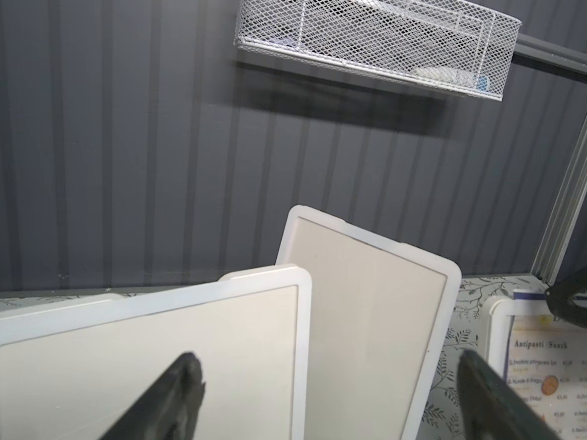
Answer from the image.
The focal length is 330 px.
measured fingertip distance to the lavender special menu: 0.260 m
